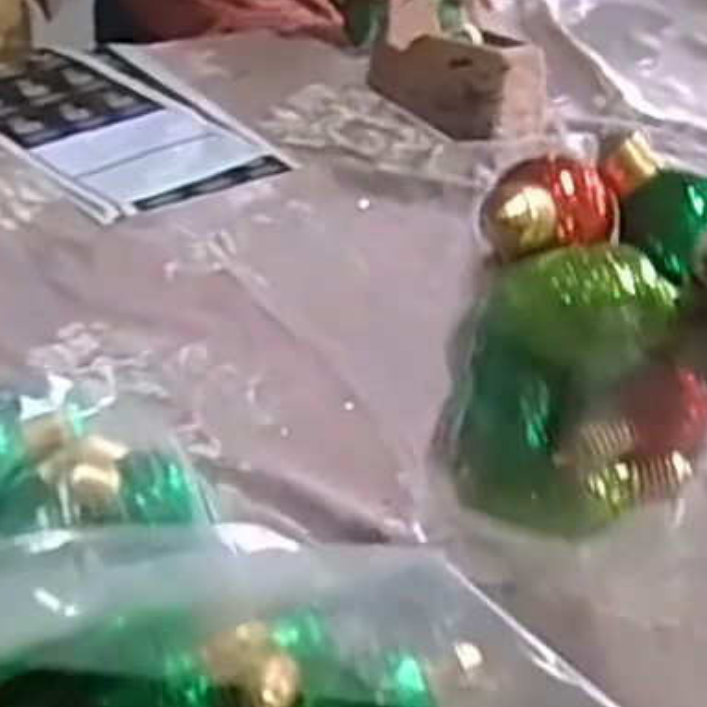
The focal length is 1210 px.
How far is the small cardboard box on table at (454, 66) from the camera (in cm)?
120.3
